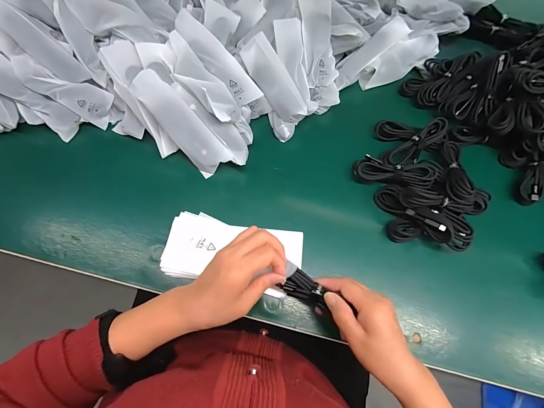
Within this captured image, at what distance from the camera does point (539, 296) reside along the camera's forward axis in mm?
391

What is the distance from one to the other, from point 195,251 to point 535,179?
519 mm

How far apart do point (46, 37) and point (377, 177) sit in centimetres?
50.4

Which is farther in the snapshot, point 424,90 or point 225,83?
point 424,90

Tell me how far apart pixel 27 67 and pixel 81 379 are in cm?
41.7

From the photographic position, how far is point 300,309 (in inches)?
14.13

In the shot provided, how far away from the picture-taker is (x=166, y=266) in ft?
1.179

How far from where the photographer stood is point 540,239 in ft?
1.365

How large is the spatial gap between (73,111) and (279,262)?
0.380 m

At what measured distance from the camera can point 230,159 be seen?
391 mm

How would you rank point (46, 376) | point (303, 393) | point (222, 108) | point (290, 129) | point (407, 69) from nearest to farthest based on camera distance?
1. point (303, 393)
2. point (46, 376)
3. point (222, 108)
4. point (290, 129)
5. point (407, 69)

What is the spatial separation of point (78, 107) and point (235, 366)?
41.7 cm

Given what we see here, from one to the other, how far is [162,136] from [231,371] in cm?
32.2

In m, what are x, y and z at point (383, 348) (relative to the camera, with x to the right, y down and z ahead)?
(0.112, 0.145, 0.271)

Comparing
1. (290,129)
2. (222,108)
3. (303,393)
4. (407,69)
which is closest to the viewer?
(303,393)

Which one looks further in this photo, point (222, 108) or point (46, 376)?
point (222, 108)

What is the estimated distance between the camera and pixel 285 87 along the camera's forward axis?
412 mm

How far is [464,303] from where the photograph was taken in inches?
14.92

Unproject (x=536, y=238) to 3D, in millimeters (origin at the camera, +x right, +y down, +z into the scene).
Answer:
(408, 53, 416)

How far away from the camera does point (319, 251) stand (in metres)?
0.400

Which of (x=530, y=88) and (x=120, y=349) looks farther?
(x=530, y=88)

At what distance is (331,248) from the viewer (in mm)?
400

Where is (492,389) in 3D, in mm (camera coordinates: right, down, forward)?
(805, 678, 986)
